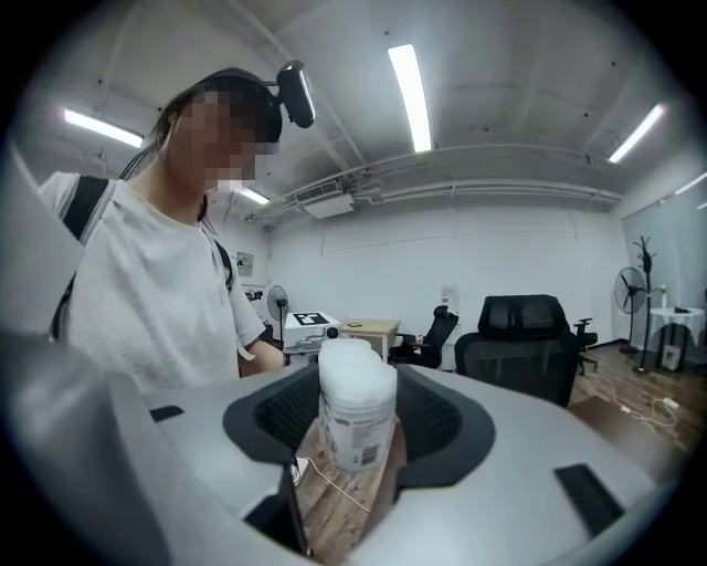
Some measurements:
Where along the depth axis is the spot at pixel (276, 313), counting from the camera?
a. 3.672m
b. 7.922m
a.
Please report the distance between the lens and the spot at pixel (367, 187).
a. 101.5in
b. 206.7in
a.
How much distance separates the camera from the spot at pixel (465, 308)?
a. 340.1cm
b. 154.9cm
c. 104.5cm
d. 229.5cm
d.
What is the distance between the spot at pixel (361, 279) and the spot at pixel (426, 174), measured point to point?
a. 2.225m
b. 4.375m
a.
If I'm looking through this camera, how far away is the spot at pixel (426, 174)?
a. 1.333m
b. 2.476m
b.
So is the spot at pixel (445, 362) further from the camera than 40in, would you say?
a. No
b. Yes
b.
